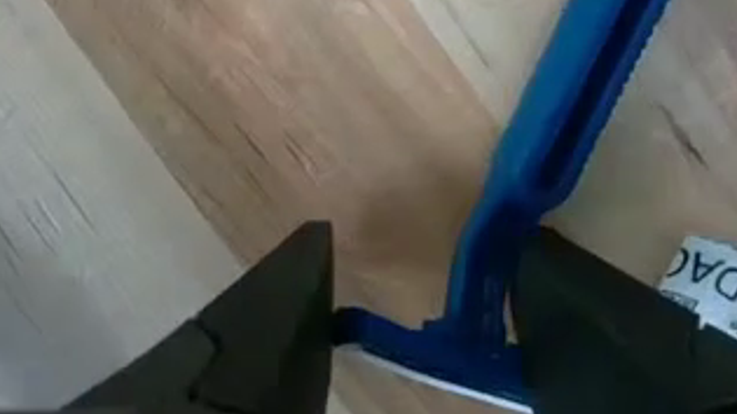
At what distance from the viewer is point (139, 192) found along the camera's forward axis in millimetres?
108

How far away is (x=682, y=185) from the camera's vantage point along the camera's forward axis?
0.10 metres

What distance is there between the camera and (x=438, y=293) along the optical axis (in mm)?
107

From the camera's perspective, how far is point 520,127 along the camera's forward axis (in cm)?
9.8

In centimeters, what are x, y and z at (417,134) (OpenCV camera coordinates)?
(0.7, -1.0, 10.2)

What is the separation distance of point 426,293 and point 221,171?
0.109 feet

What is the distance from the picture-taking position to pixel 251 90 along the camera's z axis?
103mm

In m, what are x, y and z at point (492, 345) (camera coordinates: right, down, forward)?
(0.016, 0.018, 0.103)

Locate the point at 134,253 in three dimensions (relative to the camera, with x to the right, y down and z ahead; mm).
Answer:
(-34, 7, 110)

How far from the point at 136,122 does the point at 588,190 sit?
63mm

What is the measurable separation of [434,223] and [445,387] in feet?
0.07

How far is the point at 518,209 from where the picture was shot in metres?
0.10

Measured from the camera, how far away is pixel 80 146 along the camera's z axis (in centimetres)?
10.7

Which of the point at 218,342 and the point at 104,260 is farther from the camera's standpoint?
the point at 104,260

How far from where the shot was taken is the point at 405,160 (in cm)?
10.3

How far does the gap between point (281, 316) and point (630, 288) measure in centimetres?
3.8

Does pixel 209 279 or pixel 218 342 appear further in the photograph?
pixel 209 279

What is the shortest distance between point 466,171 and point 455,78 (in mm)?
13

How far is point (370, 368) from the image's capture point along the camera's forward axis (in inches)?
4.36

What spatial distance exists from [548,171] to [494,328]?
0.02 metres
